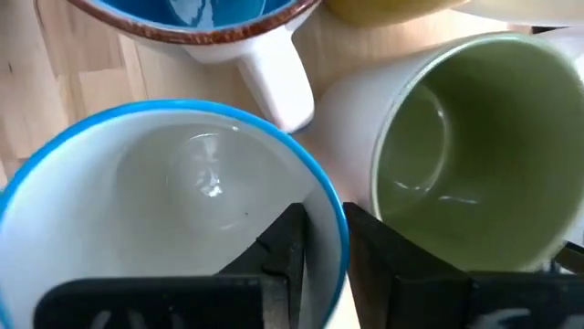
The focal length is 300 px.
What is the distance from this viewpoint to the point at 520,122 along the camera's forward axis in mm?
142

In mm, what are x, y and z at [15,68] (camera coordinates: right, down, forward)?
(-174, -60, 181)

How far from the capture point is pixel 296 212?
95 mm

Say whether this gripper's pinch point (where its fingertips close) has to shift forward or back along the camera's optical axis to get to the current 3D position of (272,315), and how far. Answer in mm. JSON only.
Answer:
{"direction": "back", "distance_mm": 68}

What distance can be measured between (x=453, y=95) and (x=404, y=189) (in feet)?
0.217

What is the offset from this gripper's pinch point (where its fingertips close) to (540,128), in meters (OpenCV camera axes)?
(0.100, -0.036, 0.024)

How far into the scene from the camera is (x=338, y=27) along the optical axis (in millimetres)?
177

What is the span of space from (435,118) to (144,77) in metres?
0.196

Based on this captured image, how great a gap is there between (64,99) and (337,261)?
0.206m

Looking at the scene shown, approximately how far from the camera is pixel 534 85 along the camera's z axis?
0.124 meters

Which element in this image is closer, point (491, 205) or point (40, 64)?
point (491, 205)

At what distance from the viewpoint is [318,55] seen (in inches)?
6.98

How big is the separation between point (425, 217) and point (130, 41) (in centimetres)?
22.1

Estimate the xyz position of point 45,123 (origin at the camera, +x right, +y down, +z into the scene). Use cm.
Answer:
(-16.4, -2.7, 19.0)

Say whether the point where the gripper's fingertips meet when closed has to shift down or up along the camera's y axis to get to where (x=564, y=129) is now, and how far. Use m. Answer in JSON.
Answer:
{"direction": "up", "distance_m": 0.034}

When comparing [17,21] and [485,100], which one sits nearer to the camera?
[485,100]

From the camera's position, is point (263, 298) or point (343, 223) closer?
point (263, 298)

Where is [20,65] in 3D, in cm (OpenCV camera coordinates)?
(-17.2, -6.2, 18.1)

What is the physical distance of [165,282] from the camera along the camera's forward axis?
0.116ft

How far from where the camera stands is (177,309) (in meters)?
0.036

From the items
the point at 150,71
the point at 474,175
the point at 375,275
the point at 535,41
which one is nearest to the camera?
the point at 375,275

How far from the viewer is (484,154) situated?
170 millimetres

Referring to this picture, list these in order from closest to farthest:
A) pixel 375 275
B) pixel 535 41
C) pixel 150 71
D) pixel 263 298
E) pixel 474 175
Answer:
pixel 263 298
pixel 375 275
pixel 535 41
pixel 474 175
pixel 150 71

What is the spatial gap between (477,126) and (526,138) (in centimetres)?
3.4

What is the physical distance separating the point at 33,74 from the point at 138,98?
62 millimetres

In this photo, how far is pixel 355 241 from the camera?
0.085 metres

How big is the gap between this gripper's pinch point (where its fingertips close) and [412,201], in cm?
11.4
